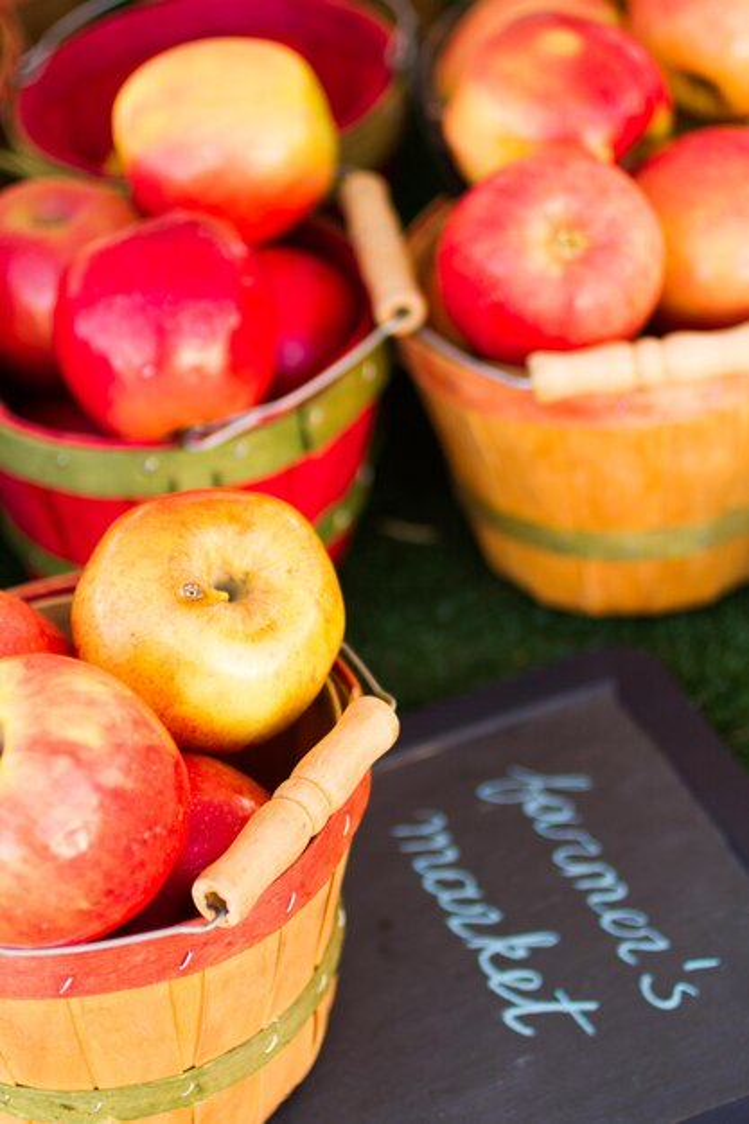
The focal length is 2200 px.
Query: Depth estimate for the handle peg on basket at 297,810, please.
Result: 59.4 cm.
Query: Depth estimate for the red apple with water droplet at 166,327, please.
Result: 78.7 cm.
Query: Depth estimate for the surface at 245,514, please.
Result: 64.8 cm.
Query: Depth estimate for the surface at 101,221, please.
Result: 86.9 cm.
